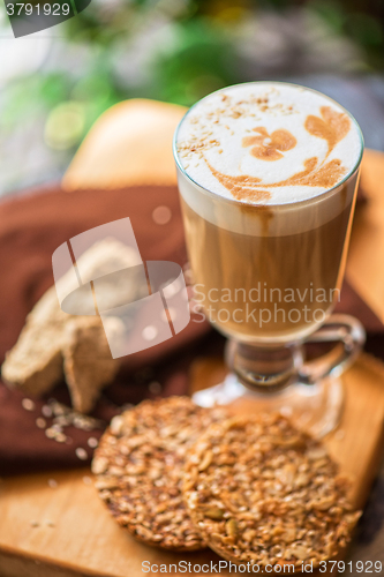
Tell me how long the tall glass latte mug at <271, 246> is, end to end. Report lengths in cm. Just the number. 14
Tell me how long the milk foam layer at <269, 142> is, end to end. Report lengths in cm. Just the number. 7
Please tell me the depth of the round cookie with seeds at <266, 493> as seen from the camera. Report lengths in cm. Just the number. 38
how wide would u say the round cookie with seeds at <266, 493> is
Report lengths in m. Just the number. 0.08
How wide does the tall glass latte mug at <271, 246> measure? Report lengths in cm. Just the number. 7
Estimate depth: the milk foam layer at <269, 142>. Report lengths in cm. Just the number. 35
